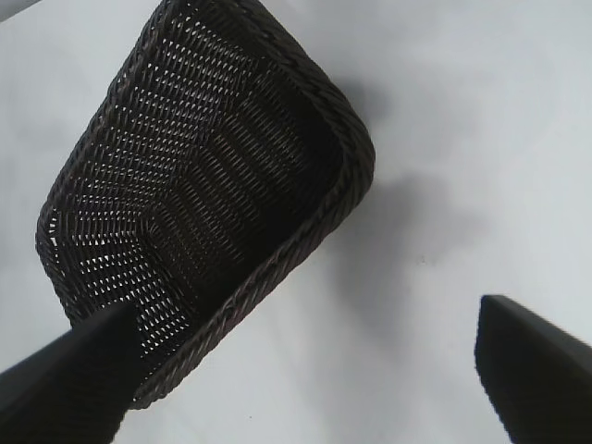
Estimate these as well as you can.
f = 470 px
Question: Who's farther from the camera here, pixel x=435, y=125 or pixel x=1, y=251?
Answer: pixel x=1, y=251

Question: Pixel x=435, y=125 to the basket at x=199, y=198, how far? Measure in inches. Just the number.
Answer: 8.0

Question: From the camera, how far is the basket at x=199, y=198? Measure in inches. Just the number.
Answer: 16.2

